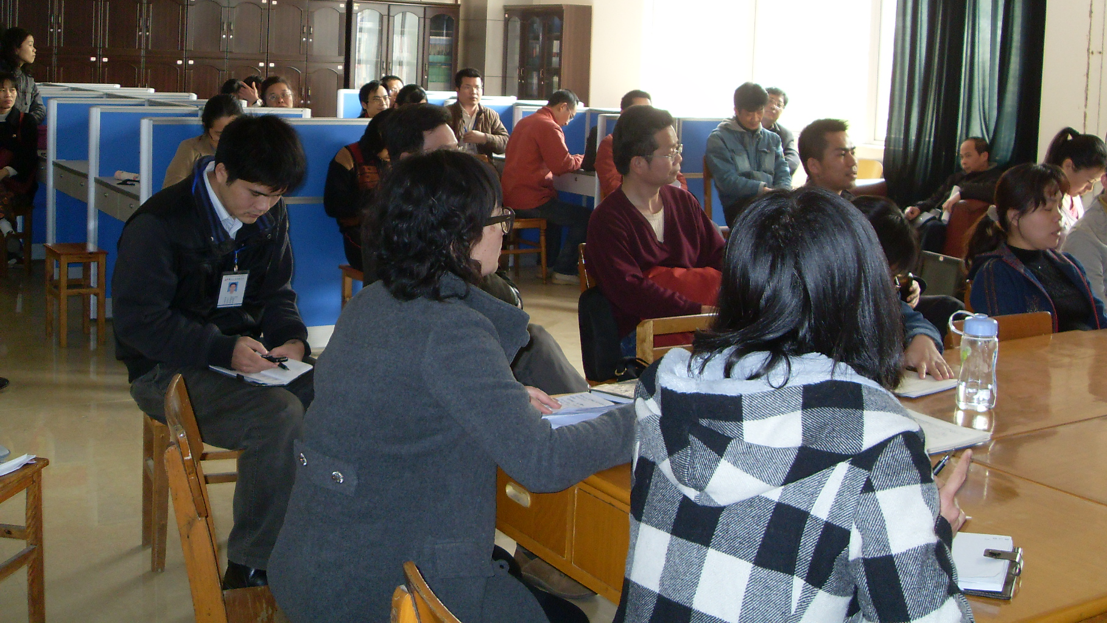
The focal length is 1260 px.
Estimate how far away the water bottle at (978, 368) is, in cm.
254.0
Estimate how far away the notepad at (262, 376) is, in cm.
354.5
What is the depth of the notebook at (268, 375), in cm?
354.5
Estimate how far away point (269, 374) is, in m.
3.534
